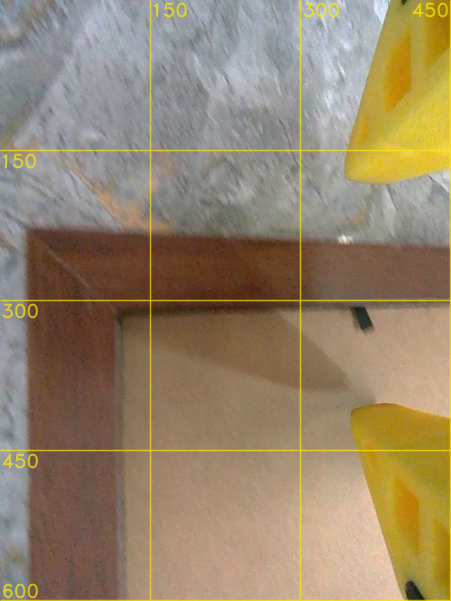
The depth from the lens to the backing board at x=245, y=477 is 0.09m.
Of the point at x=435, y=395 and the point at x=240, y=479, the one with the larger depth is the point at x=435, y=395.
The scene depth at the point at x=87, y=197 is 0.08m.
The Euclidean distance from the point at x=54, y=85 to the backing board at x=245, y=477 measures 0.10m.
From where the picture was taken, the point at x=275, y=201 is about 0.10m away.
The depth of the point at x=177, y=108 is 0.09m.
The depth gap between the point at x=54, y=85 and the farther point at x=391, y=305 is 0.03m.
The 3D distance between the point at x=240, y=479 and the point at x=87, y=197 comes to 0.08m.
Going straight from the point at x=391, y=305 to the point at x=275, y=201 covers 0.05m.
